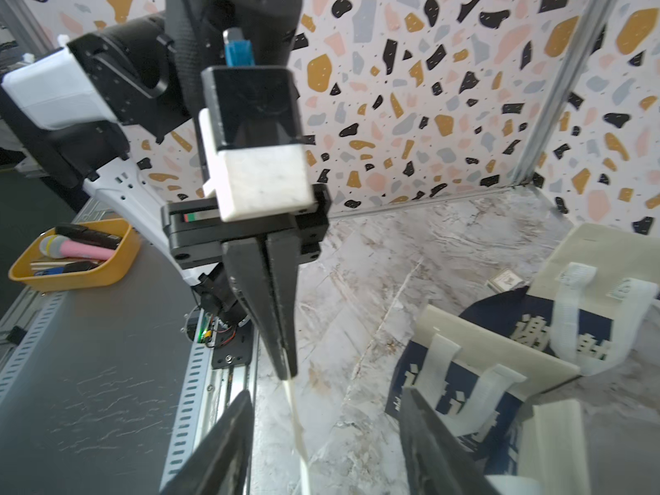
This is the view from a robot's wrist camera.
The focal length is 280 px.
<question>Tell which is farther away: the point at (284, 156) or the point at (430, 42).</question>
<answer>Between the point at (284, 156) and the point at (430, 42), the greater distance from the camera belongs to the point at (430, 42).</answer>
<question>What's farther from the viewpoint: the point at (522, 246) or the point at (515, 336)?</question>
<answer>Seen from the camera, of the point at (522, 246) and the point at (515, 336) the further one is the point at (522, 246).</answer>
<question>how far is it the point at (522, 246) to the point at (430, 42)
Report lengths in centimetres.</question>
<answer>Straight-line distance, the point at (522, 246) to the point at (430, 42): 44.7 centimetres.</answer>
